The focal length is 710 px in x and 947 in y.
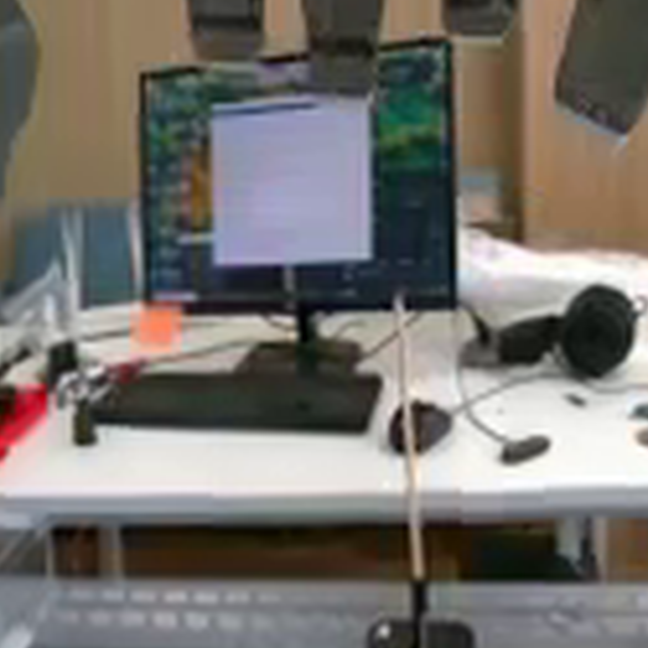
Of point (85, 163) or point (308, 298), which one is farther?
point (85, 163)

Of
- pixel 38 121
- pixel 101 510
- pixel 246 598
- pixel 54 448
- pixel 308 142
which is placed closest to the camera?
pixel 246 598

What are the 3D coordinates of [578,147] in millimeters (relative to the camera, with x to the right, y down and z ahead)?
(907, -476, 2542)

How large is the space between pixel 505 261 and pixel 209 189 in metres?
0.51

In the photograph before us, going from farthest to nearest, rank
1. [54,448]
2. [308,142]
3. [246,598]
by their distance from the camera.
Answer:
[308,142] → [54,448] → [246,598]

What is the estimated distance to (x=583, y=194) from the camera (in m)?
2.57

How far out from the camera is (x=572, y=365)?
109.5 centimetres

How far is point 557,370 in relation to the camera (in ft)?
3.71

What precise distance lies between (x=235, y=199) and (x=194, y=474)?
1.432 feet

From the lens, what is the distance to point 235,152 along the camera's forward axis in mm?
1210

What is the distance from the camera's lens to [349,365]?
1.18m

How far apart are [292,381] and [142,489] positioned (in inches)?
12.47

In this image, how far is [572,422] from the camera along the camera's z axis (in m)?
0.96

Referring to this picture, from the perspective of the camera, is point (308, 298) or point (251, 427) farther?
point (308, 298)

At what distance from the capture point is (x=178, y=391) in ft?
3.67

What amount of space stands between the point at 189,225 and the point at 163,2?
6.123 ft

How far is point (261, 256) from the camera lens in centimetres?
120.7

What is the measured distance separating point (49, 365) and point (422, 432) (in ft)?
2.28

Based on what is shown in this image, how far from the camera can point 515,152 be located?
9.016ft

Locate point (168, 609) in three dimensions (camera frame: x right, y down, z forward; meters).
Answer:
(-0.116, 0.160, 0.533)

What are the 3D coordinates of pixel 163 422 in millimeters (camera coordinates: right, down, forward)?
(-237, 109, 1049)

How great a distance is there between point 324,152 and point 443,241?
225 millimetres

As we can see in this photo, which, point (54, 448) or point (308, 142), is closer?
point (54, 448)
